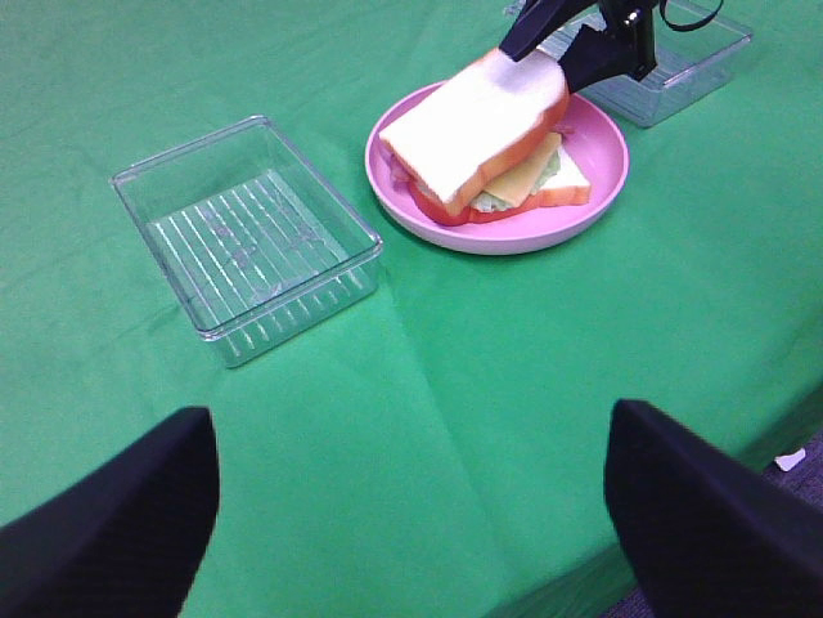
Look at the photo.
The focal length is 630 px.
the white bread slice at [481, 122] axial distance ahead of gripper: 0.40 metres
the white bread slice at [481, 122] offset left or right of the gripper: 0.06 metres right
